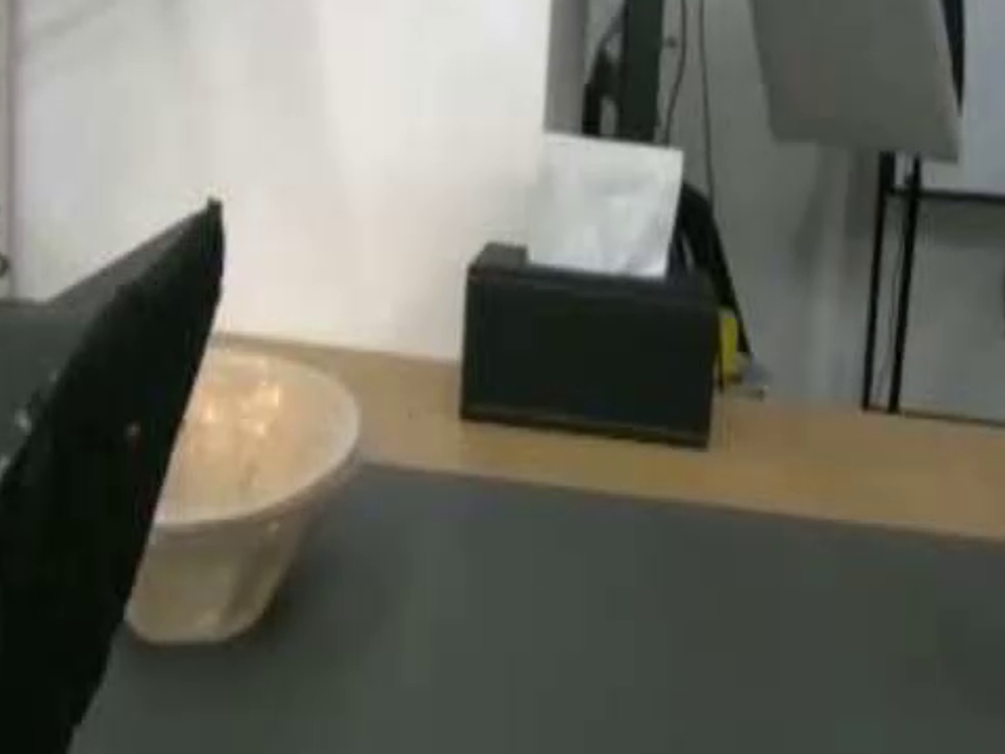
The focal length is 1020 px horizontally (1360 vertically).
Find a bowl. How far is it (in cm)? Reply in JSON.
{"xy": [264, 449], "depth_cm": 58.6}
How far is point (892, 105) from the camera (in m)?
1.971
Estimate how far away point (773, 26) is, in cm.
217.2
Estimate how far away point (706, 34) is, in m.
3.043
